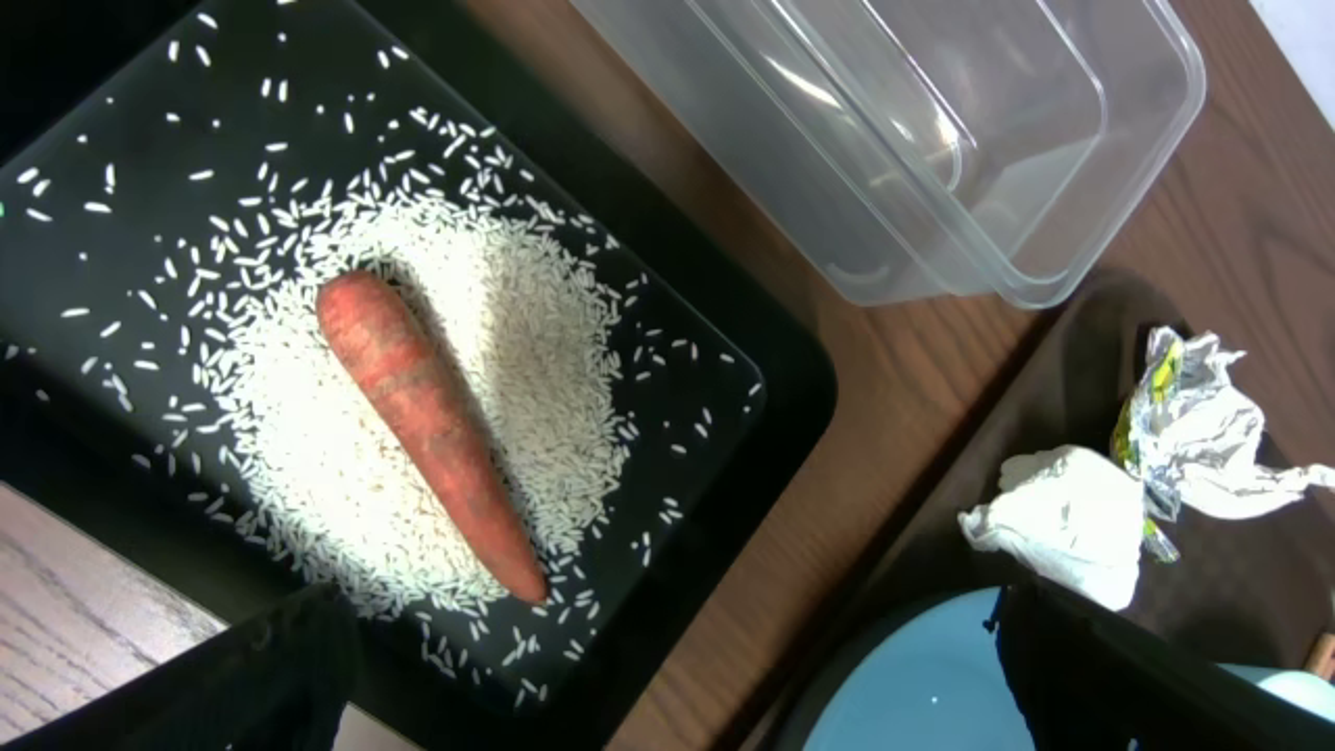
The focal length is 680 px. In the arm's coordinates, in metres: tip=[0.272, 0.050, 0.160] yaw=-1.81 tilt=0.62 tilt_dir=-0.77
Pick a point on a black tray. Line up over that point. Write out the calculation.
Black tray: at (71, 441)
Going straight down, the gripper lands at: (515, 495)
Offset right in the image ≈ -0.136 m
Offset up in the image ≈ 0.020 m
Image right, in the arm's axes = (cos(yaw), sin(yaw)) = (cos(-1.81), sin(-1.81)) = (-0.237, -0.972)
Image up, in the arm's axes = (-sin(yaw), cos(yaw)) = (0.972, -0.237)
Move = offset right × image right + offset up × image up = -0.136 × (-0.237, -0.972) + 0.020 × (0.972, -0.237) = (0.052, 0.127) m
Target = tip + move = (0.272, 0.050) + (0.052, 0.127) = (0.324, 0.177) m
Distance to move = √(0.052² + 0.127²) = 0.137 m
Already lined up (within 0.02 m)? 0.137 ≥ 0.02, so no
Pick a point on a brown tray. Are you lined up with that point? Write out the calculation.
Brown tray: at (1235, 603)
Going straight down, the gripper lands at: (515, 495)
Offset right in the image ≈ 0.397 m
Offset up in the image ≈ -0.071 m
Image right, in the arm's axes = (cos(yaw), sin(yaw)) = (cos(-1.81), sin(-1.81)) = (-0.237, -0.972)
Image up, in the arm's axes = (-sin(yaw), cos(yaw)) = (0.972, -0.237)
Move = offset right × image right + offset up × image up = 0.397 × (-0.237, -0.972) + (-0.071) × (0.972, -0.237) = (-0.163, -0.369) m
Target = tip + move = (0.272, 0.050) + (-0.163, -0.369) = (0.109, -0.319) m
Distance to move = √((-0.163)² + (-0.369)²) = 0.403 m
Lined up (within 0.02 m)? 0.403 ≥ 0.02, so no
